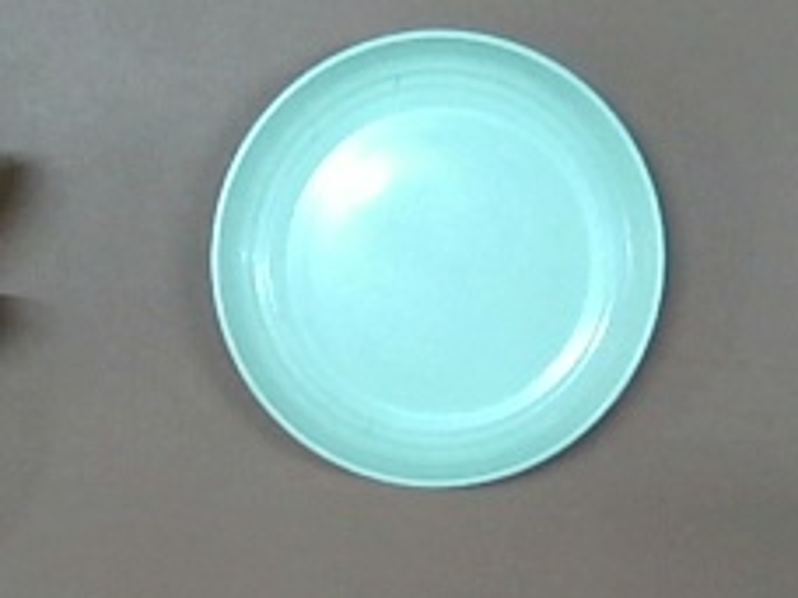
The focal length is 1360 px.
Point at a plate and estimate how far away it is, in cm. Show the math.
Pixel: (435, 222)
Endpoints: (211, 258), (663, 258)
Apparent span = 663 - 211 = 452 px
Physical span ≈ 19.8 cm
Distance from the camera = focal length · physical span / apparent span = 1360 · 19.8 / 452 = 59.6 cm
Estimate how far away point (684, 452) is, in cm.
62.9
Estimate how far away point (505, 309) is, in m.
0.616
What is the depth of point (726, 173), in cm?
60.6
